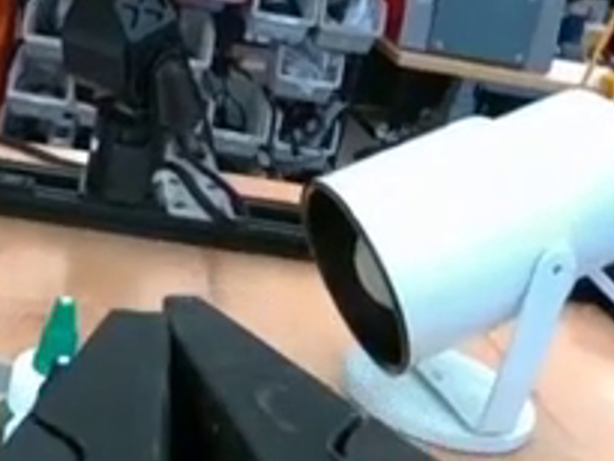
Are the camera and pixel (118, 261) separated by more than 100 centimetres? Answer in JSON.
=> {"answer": false}
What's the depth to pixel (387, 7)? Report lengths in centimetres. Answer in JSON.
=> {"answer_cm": 229.1}
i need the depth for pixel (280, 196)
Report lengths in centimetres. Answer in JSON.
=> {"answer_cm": 82.0}
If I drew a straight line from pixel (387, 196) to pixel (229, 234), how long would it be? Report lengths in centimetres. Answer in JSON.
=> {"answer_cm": 23.8}
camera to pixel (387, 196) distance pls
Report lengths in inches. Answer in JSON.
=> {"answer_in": 19.3}
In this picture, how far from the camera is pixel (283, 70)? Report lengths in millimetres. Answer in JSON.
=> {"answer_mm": 2201}
